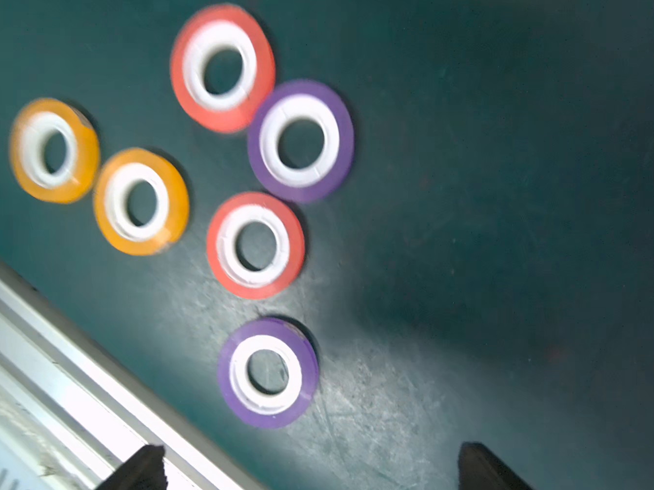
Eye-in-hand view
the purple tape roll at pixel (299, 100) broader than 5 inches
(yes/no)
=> No.
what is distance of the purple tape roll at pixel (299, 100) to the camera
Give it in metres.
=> 0.167 metres.
